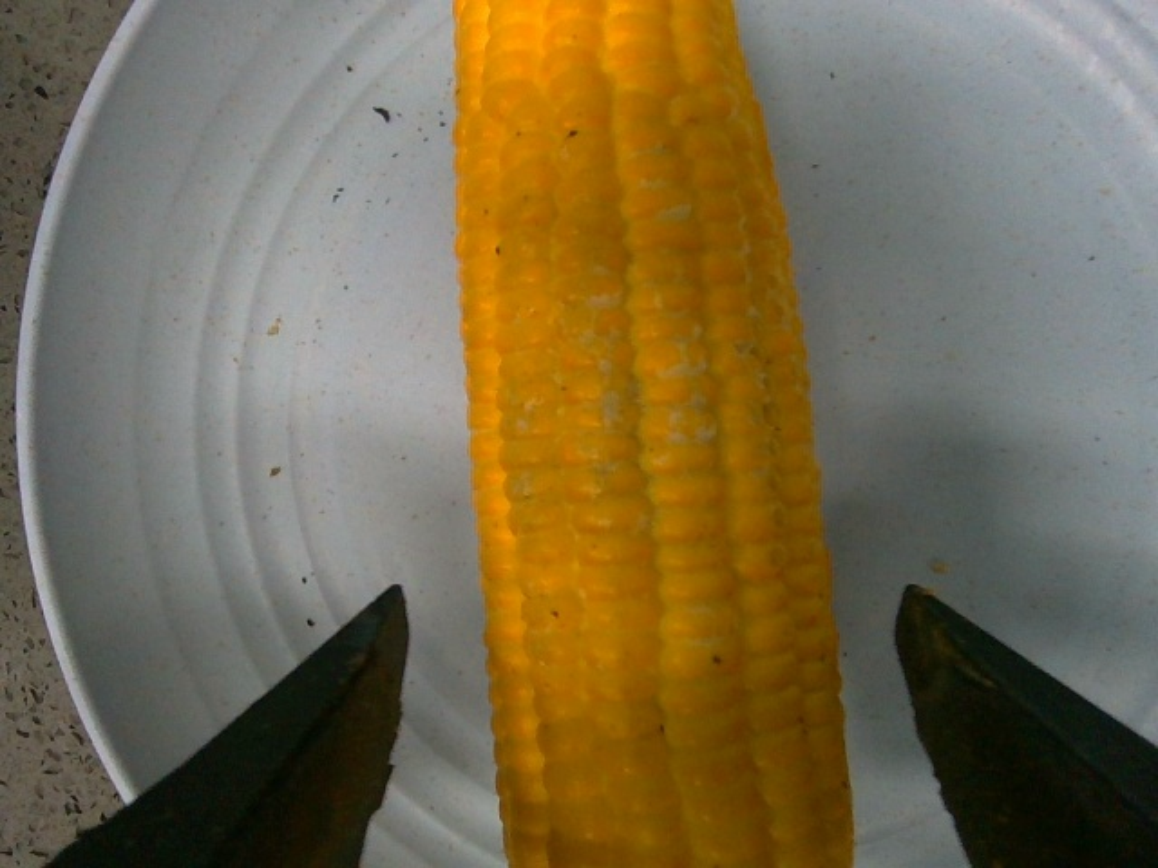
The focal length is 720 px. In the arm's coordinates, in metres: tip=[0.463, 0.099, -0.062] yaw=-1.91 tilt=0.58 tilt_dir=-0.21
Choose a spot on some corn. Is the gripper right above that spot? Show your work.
Corn: at (643, 454)
Spot straight below the gripper: (636, 604)
Gap right in the image ≈ 0.000 m
Gap up in the image ≈ 0.020 m
Image right, in the arm's axes = (cos(yaw), sin(yaw)) = (cos(-1.91), sin(-1.91)) = (-0.333, -0.943)
Image up, in the arm's axes = (-sin(yaw), cos(yaw)) = (0.943, -0.333)
Move = gap right × image right + gap up × image up = 0.000 × (-0.333, -0.943) + 0.020 × (0.943, -0.333) = (0.019, -0.007) m
New position = tip + move = (0.463, 0.099) + (0.019, -0.007) = (0.482, 0.092) m
Length of the move = √(0.019² + (-0.007)²) = 0.02025 m
Lined up (within 0.02 m)? 0.02025 ≥ 0.02, so no
